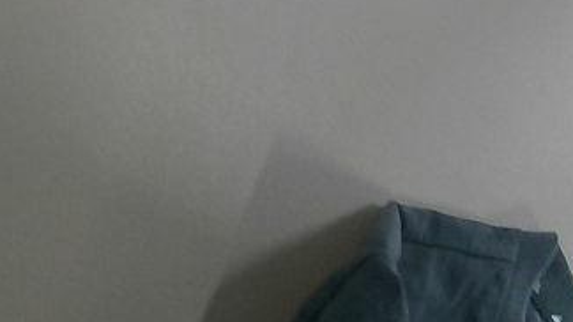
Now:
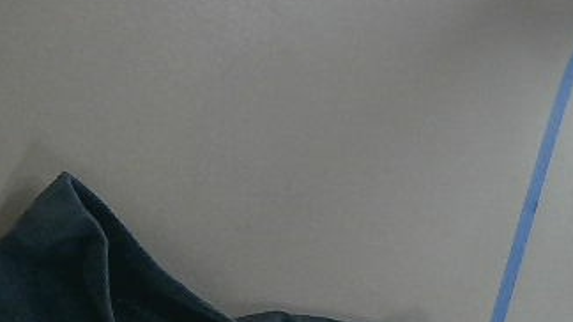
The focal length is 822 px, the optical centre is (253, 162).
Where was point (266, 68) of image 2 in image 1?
out of view
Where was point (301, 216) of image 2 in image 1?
[406, 98]
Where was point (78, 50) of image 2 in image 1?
out of view
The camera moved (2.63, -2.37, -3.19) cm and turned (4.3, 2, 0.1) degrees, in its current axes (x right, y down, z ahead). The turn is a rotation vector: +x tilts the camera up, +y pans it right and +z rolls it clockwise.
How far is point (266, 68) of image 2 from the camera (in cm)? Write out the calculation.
Match in image 1: out of view, so can't triangulate
Depth ~ 33.5 cm
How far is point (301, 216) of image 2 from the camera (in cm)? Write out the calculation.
Match in image 1: (406, 98)
Lens distortion: small
With the camera's turn undone = (406, 98) rotated by (-4.3, -2, -0.1) degrees = (376, 160)
Disparity in x = 376 - 301 = 75 px
Pixels from centre = 376 - 253 = 123 px
Depth = (focal length * move right - pixels from centre * move ahead) / disparity = (822 * 2.63 - 123 * (-3.19)) / 75 = (2161.86 - (-392.37)) / 75 = 2554.23 / 75 = 34.1 cm
